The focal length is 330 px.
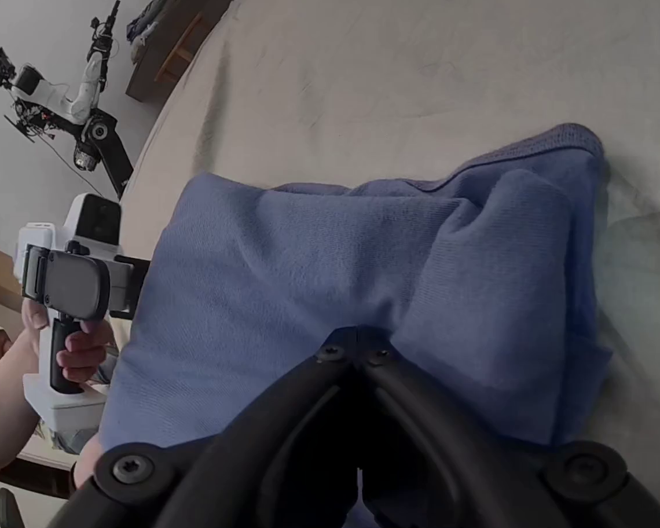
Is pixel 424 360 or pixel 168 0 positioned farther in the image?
pixel 168 0

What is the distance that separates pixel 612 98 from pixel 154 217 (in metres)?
0.498

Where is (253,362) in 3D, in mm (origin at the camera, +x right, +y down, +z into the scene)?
(-36, 47, 149)

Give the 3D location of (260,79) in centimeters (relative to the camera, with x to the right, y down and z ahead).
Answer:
(-7.6, -18.6, 29.7)

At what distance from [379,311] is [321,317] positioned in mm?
28

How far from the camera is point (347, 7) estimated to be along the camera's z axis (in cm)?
21.4

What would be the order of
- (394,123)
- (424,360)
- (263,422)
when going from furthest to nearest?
1. (394,123)
2. (424,360)
3. (263,422)

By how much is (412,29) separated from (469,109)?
0.080 metres

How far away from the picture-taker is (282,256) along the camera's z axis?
0.145 m

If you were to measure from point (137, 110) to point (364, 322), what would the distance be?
2.461 meters

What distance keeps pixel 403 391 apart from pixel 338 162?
116mm

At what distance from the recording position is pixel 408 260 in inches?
4.25

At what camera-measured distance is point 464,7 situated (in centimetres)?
11.9

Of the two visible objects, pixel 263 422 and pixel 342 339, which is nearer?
pixel 263 422

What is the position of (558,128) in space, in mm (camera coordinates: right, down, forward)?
(69, -38, 77)

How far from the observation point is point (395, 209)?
111mm

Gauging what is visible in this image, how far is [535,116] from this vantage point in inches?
3.35

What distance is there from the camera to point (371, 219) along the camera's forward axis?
0.379 feet

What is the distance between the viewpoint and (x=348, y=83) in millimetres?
172

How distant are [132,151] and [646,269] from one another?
8.268ft

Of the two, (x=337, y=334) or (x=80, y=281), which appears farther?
(x=80, y=281)

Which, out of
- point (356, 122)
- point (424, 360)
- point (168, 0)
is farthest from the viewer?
point (168, 0)

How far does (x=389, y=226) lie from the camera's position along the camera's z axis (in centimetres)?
11.2
